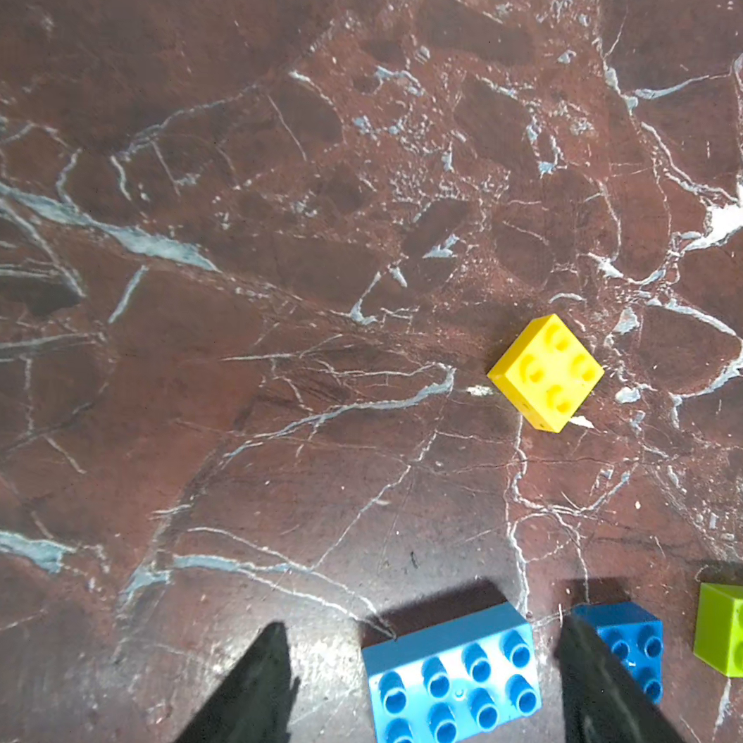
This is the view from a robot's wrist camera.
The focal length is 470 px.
Input: After mirroring the image top-to-bottom, which would appear higher, the blue brick at x=456, y=675 or the yellow brick at x=546, y=372?
Output: The blue brick.
Input: Would swinging the camera right bring the yellow brick at x=546, y=372 closer to the middle of the image?
Output: Yes.
